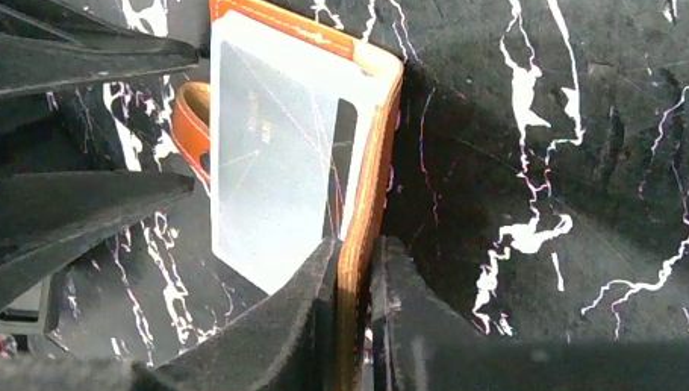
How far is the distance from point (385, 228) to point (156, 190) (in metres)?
0.093

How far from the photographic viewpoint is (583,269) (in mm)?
167

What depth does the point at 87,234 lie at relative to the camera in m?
0.226

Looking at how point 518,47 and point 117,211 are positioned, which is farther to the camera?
point 117,211

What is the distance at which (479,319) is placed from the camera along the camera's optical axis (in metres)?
0.198

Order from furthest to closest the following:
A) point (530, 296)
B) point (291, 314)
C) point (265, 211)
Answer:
point (265, 211) > point (530, 296) > point (291, 314)

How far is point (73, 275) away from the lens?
40.5cm

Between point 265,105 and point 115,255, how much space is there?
0.192 metres

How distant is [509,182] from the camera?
0.172 m

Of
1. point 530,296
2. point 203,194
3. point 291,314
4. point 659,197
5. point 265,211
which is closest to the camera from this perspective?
point 291,314

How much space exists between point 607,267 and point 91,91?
23.9 centimetres

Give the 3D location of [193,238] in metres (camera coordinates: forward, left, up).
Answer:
(0.294, 0.066, -0.019)

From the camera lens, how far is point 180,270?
0.312 metres

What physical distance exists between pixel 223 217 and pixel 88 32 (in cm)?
7.7

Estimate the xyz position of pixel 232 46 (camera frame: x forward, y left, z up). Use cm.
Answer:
(19.8, 3.3, 4.5)

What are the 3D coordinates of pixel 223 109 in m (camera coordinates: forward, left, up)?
(0.212, 0.038, 0.027)

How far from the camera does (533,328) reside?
7.30 inches

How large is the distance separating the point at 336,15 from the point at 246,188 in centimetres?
6.6

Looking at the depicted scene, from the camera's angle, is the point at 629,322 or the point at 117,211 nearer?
the point at 629,322

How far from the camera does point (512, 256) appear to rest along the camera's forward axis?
18.1 cm

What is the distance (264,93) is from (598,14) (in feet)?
0.322

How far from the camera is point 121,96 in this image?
0.944 feet

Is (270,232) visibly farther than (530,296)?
Yes
